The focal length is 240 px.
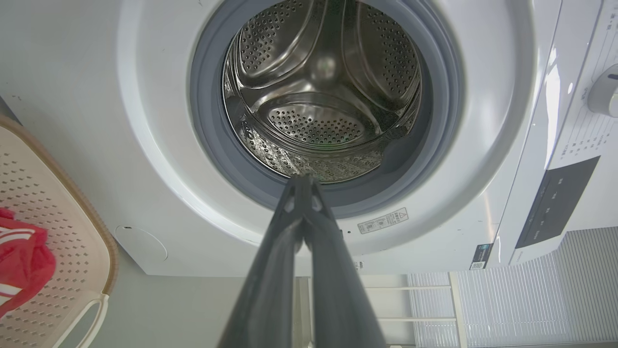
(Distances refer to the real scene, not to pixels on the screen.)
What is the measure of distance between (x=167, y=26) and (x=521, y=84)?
0.401 meters

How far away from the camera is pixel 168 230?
0.436m

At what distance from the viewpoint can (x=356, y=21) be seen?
0.559m

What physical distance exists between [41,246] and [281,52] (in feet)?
1.998

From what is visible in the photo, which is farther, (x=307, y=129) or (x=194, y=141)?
(x=307, y=129)

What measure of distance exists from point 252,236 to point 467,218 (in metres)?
0.347

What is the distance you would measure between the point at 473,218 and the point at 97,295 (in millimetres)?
560

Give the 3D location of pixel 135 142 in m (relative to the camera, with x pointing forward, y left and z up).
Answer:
(0.338, 0.245, 0.037)

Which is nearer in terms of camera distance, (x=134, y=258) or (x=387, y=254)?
(x=387, y=254)

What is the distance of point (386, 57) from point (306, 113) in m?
0.259

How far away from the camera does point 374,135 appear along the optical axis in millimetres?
733

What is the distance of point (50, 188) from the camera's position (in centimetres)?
30.8

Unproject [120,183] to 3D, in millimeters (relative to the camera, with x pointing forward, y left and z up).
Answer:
(387, 305, -25)

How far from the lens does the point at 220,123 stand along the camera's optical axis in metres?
0.363

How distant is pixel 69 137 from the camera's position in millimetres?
349

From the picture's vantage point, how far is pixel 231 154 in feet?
1.231

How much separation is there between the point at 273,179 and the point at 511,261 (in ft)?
1.415

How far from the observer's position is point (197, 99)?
0.312 meters

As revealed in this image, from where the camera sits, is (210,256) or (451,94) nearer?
(451,94)

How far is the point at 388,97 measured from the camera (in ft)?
2.159

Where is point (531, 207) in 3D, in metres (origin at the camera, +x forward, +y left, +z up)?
(0.330, -0.321, -0.056)

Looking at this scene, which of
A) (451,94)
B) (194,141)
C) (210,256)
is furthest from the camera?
(210,256)

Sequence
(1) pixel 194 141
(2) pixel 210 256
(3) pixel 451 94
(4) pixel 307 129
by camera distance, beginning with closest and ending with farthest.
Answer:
(3) pixel 451 94 < (1) pixel 194 141 < (2) pixel 210 256 < (4) pixel 307 129
